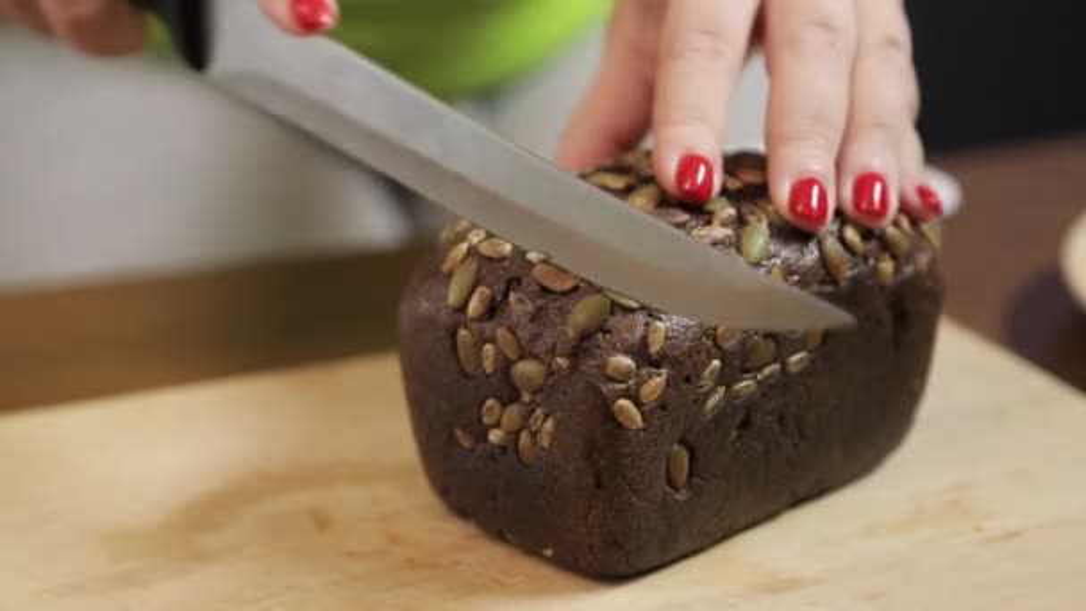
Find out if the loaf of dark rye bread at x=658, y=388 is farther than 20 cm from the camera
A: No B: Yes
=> B
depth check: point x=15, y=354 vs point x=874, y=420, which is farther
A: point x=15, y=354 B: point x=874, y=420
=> A
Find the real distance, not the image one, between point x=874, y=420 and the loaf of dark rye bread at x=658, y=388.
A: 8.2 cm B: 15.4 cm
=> A
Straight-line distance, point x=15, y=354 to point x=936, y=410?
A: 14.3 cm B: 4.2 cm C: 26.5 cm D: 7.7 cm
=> C
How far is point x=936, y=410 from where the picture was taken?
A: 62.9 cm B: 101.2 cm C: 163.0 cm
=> A
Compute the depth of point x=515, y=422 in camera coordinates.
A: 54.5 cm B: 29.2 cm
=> A
